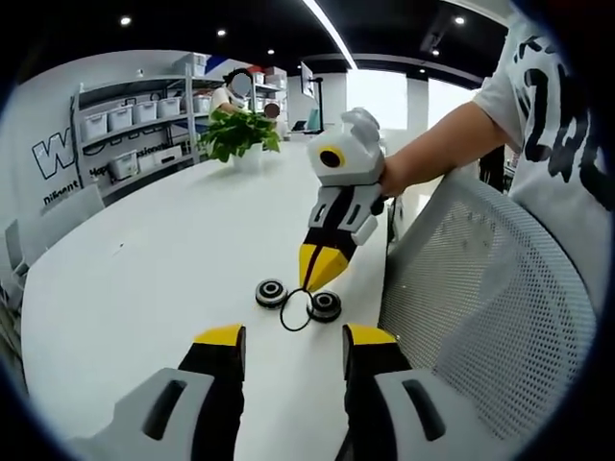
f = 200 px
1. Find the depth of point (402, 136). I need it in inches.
168.9 in.
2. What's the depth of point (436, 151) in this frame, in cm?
22.9 cm.
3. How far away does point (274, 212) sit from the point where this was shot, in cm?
49.1 cm.
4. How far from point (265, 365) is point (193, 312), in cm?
12.9 cm.
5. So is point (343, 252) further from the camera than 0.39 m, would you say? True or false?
False.
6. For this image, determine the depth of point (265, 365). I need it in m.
0.183 m.
